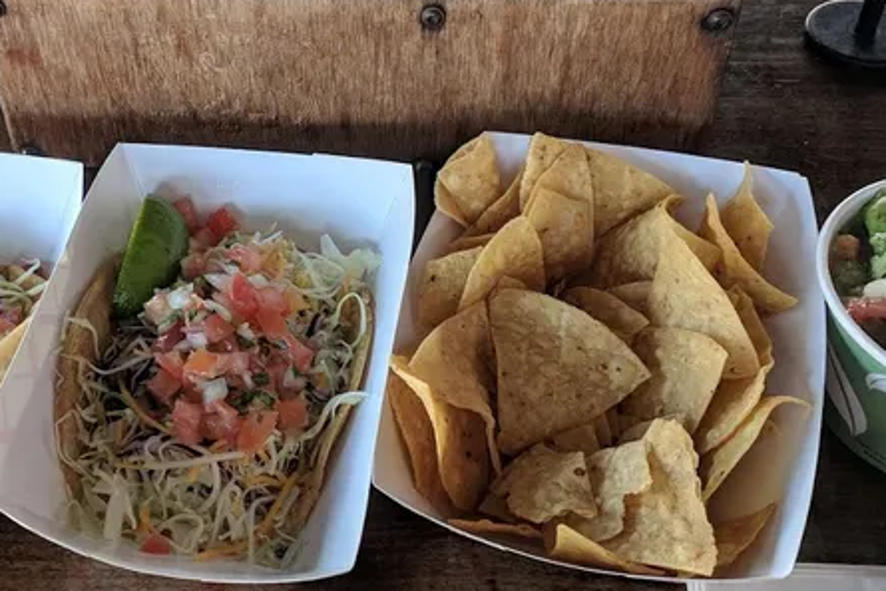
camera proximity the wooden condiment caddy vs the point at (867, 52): The wooden condiment caddy
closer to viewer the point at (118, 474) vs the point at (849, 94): The point at (118, 474)
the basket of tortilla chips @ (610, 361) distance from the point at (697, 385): 2.8cm
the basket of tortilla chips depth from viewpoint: 49.8cm
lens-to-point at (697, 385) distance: 49.2cm
